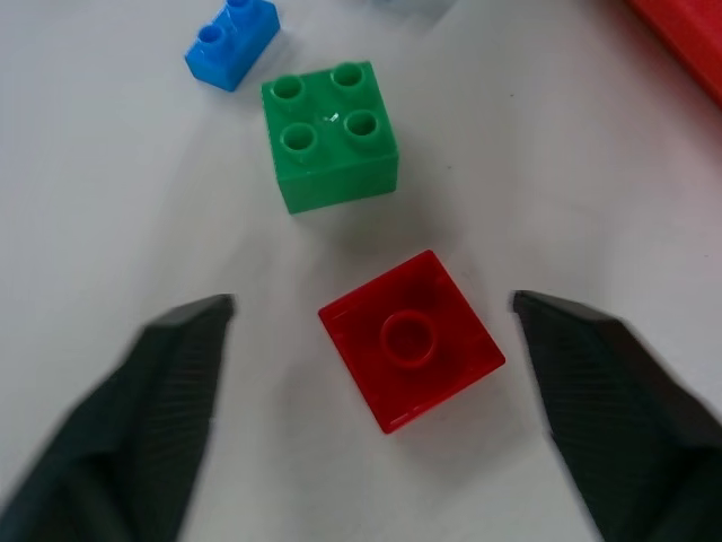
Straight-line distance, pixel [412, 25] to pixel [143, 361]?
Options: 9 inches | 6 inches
6 inches

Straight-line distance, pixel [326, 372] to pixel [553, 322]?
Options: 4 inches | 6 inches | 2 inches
2 inches

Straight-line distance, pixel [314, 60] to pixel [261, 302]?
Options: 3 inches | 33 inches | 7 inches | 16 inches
3 inches

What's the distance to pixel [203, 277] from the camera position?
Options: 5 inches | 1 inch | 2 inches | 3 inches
5 inches

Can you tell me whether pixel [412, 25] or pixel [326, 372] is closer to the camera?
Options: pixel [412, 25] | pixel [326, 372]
pixel [326, 372]

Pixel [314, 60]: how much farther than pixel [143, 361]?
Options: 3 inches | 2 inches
3 inches

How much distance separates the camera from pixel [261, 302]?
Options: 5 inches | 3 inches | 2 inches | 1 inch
5 inches

